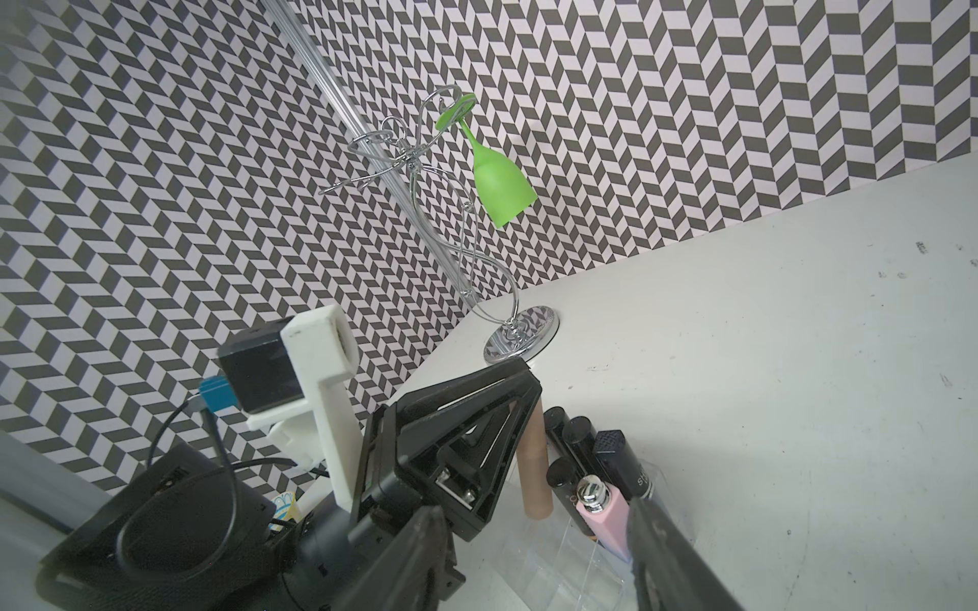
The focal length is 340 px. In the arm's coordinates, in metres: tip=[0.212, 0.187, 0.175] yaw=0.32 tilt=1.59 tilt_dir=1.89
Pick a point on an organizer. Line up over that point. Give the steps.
Organizer: at (555, 566)
Where the gripper would land: below the image
Gap right in the image ≈ -0.068 m
Gap up in the image ≈ 0.095 m
Image right, in the arm's axes = (cos(yaw), sin(yaw)) = (cos(0.32), sin(0.32)) = (0.949, 0.315)
Image up, in the arm's axes = (-sin(yaw), cos(yaw)) = (-0.315, 0.949)
Move = gap right · image right + gap up · image up = -0.068 · (0.949, 0.315) + 0.095 · (-0.315, 0.949) = (-0.094, 0.069) m
Goal = tip + move = (0.212, 0.187) + (-0.094, 0.069) = (0.118, 0.256) m
Length of the move = √((-0.094)² + 0.069²) = 0.117 m
Lined up already (within 0.02 m)? 0.117 ≥ 0.02, so no
